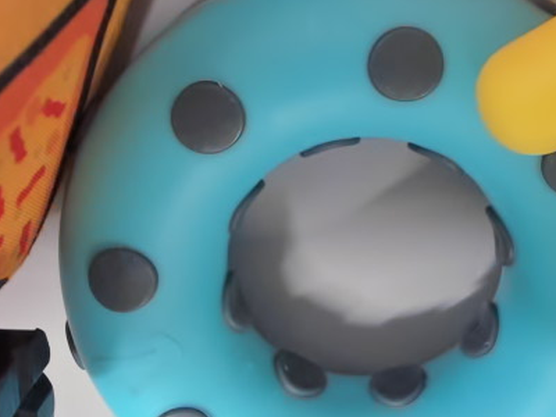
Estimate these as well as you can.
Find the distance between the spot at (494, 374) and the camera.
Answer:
Roughly 11.4 cm
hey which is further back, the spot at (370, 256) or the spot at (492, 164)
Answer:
The spot at (370, 256)
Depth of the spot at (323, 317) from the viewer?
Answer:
Roughly 13.4 cm
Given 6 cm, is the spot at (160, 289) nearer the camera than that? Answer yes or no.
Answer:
No
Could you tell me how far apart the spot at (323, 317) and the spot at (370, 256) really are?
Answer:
Roughly 1.4 cm
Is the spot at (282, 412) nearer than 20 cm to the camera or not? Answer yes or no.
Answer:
Yes
